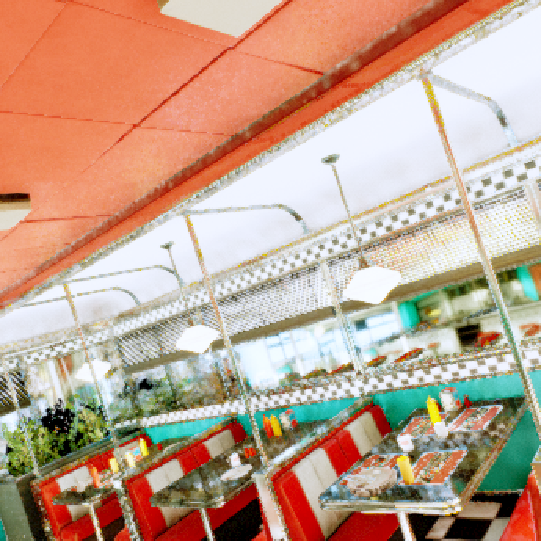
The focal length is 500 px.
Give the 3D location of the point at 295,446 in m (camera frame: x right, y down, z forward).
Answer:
(0.21, 1.43, 4.01)

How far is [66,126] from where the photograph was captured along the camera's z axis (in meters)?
2.24

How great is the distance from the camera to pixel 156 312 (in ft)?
22.4

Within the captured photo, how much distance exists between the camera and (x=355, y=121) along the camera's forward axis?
2987 mm

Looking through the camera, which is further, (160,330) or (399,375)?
(160,330)

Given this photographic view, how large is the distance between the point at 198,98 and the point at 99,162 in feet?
2.36

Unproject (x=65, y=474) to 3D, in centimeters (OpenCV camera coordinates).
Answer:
(-262, 263, 647)

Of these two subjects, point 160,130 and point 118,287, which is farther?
point 118,287

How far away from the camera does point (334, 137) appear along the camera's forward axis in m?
3.17

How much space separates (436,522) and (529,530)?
1.47 meters

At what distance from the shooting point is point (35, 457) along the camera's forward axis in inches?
266

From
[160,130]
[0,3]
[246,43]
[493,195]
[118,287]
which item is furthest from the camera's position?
[118,287]

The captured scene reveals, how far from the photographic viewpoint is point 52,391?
7.67 meters

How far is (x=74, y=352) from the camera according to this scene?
7.78m

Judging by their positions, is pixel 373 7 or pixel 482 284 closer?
pixel 373 7

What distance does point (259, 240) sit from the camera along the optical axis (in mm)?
5308

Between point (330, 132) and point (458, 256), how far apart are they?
5.77 feet

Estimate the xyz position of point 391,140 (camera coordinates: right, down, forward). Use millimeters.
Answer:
(890, -944, 3675)

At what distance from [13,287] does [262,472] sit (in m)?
3.11

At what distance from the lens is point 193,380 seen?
661 centimetres

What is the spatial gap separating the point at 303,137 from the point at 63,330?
211 inches

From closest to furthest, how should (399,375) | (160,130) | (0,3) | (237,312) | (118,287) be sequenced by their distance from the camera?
(0,3) < (160,130) < (399,375) < (237,312) < (118,287)

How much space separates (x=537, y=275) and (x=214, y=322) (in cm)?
366
